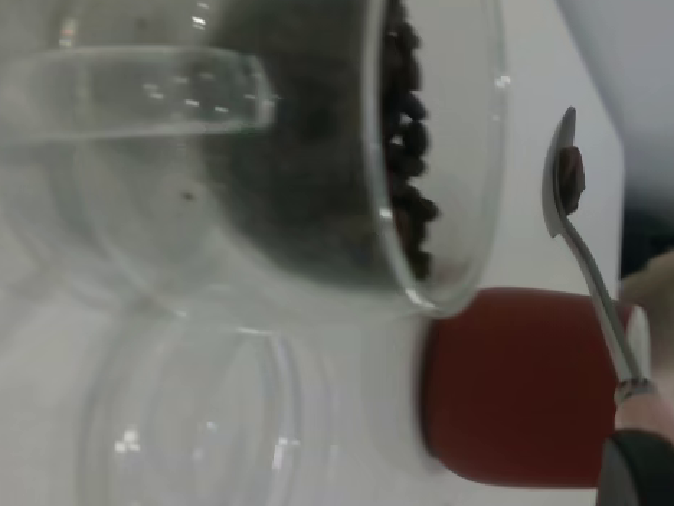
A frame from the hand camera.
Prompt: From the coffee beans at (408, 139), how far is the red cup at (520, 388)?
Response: approximately 18.4 centimeters

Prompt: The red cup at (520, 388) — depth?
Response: approximately 36.3 centimeters

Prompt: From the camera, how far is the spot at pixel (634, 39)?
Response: approximately 73.1 centimeters

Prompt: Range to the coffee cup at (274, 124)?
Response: approximately 17.7 centimeters

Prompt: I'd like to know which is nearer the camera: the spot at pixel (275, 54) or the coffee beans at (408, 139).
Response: the spot at pixel (275, 54)

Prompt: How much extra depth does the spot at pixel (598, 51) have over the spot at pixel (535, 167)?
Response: approximately 14.4 centimeters

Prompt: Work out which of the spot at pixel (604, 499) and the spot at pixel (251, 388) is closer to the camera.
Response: the spot at pixel (604, 499)

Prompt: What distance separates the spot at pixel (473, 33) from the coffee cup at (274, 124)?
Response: approximately 8.9 centimeters

